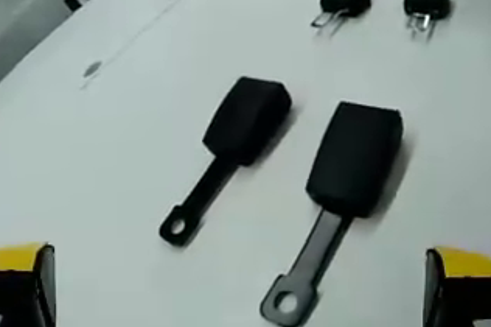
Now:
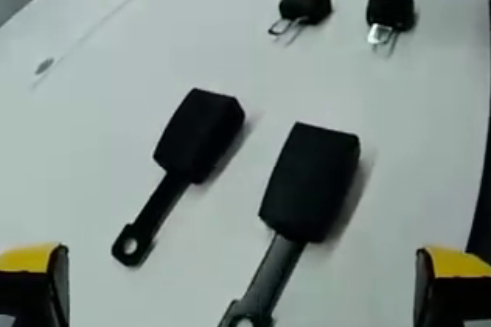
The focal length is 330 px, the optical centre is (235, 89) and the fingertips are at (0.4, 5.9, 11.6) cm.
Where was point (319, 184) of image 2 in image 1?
[364, 156]
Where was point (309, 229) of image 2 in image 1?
[356, 204]
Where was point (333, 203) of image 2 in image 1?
[378, 178]
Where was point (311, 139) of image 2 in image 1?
[355, 116]
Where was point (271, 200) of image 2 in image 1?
[317, 174]
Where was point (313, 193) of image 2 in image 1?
[358, 167]
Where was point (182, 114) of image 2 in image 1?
[230, 101]
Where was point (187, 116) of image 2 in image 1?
[235, 102]
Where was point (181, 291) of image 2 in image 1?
[227, 269]
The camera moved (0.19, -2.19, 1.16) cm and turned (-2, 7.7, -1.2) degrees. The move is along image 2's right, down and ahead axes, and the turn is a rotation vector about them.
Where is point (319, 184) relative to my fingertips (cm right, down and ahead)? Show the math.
Same point in image 1: (364, 156)
Lens distortion: large, but it mostly cancels out here
Without the rotation = (364, 156) rotated by (2, -7.7, 1.2) degrees = (313, 144)
Disparity in y = 144 - 184 = -40 px
Pixels from centre = 144 - 89 = 55 px
Depth = (focal length * move down - pixels from centre * move ahead) / disparity = (330 * (-2.19) - 55 * 1.16) / (-40) = (-722.7 - 63.8) / (-40) = -786.5 / (-40) = 19.7 cm
Right of the camera ≈ 5.2 cm
Down from the camera ≈ 5.9 cm
From the fingertips = (right, down, depth) - fingertips = (5.2, 5.9, 19.7) - (0.4, 5.9, 11.6) = (4.8, 0.0, 8.1) cm
Is that point where the fingertips would close? no
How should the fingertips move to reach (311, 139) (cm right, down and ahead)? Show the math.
Same point in image 1: (355, 116)
Lens distortion: small
Without the rotation = (355, 116) rotated by (2, -7.7, 1.2) degrees = (306, 106)
Disparity in y = 106 - 139 = -33 px
Pixels from centre = 106 - 89 = 17 px
Depth = (focal length * move down - pixels from centre * move ahead) / disparity = (330 * (-2.19) - 17 * 1.16) / (-33) = (-722.7 - 19.72) / (-33) = -742.42 / (-33) = 22.5 cm
Right of the camera = (x - centre x) * depth / focal length = (311 - 235) * 22.5 / 330 = 5.2 cm
Down from the camera = (y - centre y) * depth / focal length = (139 - 89) * 22.5 / 330 = 3.4 cm
From the fingertips = (right, down, depth) - fingertips = (5.2, 3.4, 22.5) - (0.4, 5.9, 11.6) = (4.8, -2.5, 10.9) cm
Is that point where the fingertips would close? no
